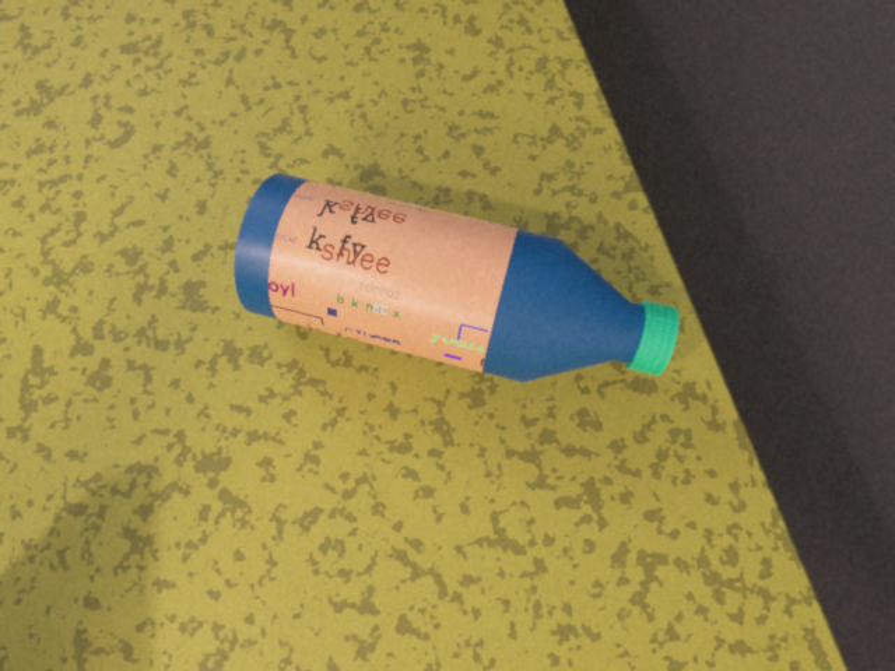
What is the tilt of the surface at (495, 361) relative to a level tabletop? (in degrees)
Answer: 73
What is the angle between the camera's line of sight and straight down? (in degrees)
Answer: 19
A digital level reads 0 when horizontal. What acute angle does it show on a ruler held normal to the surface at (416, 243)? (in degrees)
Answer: 87
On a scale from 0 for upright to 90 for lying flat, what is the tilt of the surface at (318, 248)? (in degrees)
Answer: 73
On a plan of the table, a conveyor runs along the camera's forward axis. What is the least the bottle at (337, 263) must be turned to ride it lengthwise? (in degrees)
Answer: 74
